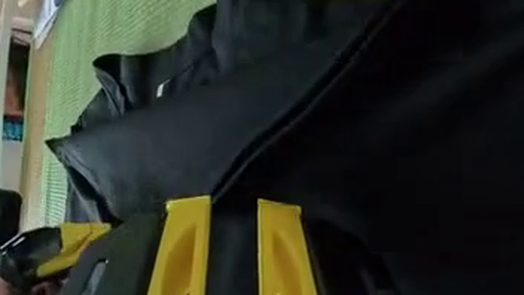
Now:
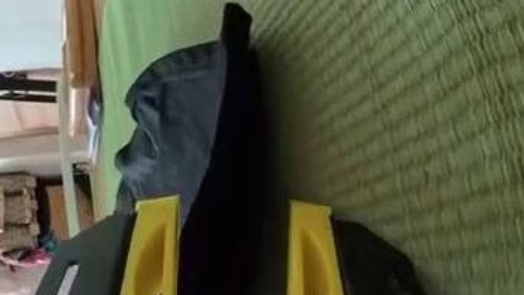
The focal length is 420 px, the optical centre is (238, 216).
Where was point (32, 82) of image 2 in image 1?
out of view
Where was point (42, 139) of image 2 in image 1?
out of view
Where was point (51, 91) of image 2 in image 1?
out of view
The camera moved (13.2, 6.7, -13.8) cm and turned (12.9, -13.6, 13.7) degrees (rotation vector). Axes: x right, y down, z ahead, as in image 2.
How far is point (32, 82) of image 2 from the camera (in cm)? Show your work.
In image 1: out of view, so can't triangulate
Estimated depth: about 167.2 cm
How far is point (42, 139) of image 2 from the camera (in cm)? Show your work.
In image 1: out of view, so can't triangulate
Estimated depth: about 265.3 cm
